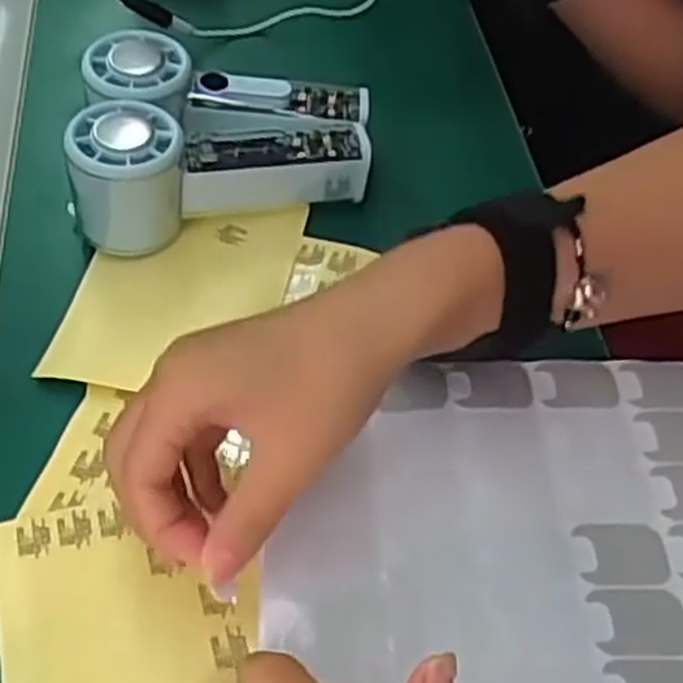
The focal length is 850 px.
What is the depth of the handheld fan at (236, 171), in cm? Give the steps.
Edge pixels: (67, 173), (370, 173)
Actual span ~ 15.8 cm
Span in pixels = 370 - 67 = 303 px
Depth = focal length * actual span / span in pixels = 850 * 15.8 / 303 = 44.3 cm
